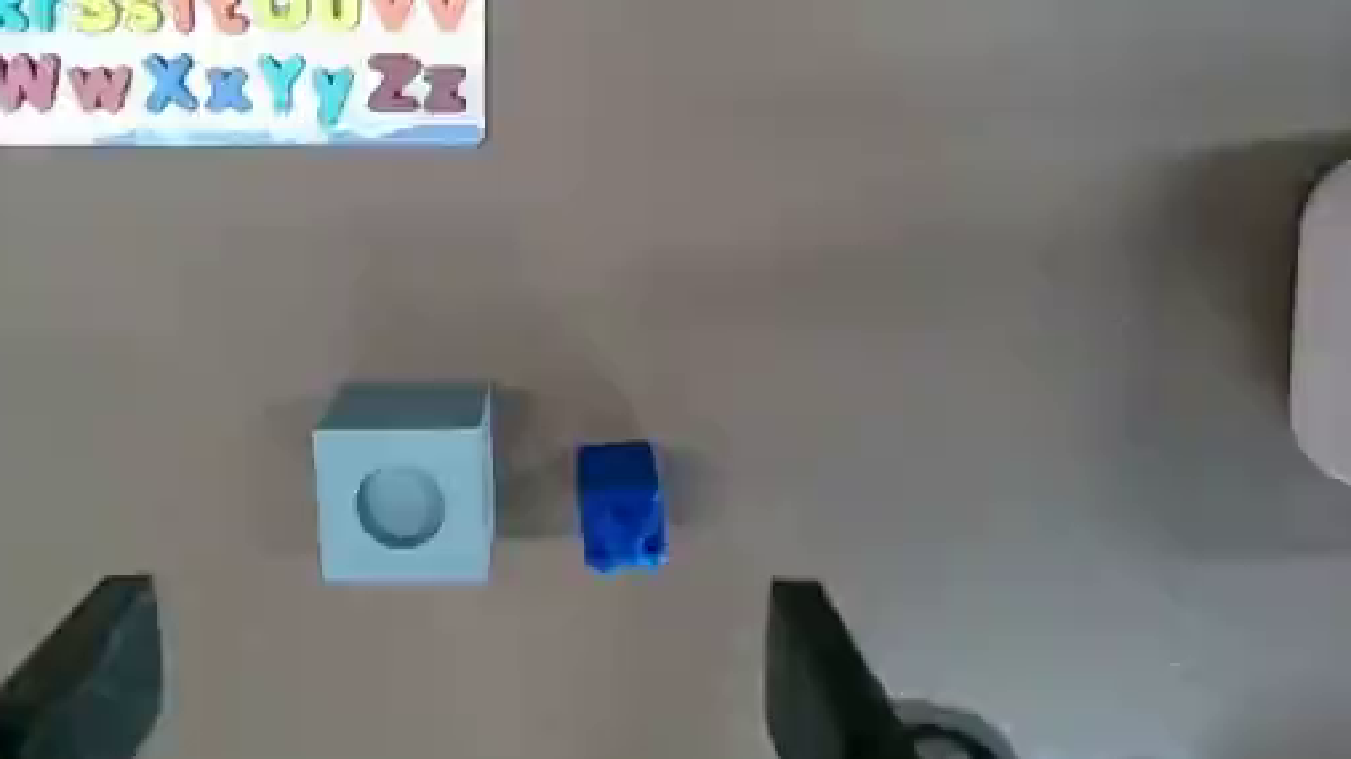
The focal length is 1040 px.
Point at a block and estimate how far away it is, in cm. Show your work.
Location: (403, 459)
Opposite edges: (405, 384), (405, 581)
Size in pixels = 581 - 384 = 197 px
True size ~ 11.2 cm
Distance = focal length * true size / size in pixels = 1040 * 11.2 / 197 = 59.1 cm
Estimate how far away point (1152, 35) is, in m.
0.571
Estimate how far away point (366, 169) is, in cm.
60.0
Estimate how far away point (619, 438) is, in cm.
62.7
